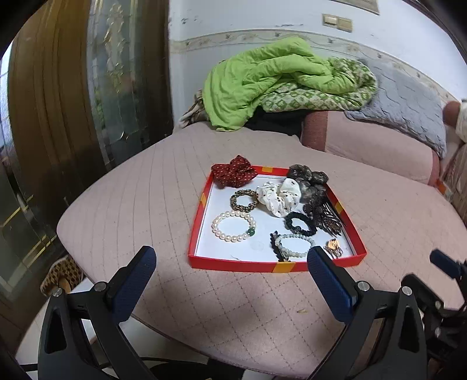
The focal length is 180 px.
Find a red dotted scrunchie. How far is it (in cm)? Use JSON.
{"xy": [233, 174], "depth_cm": 35.7}
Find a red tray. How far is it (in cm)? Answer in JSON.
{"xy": [274, 266], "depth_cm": 21.1}
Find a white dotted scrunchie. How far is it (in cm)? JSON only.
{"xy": [278, 196], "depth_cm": 30.5}
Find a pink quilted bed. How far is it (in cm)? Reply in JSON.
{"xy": [140, 204], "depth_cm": 33.7}
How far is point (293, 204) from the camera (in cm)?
30.0
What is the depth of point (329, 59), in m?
0.603
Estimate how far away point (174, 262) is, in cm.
23.5
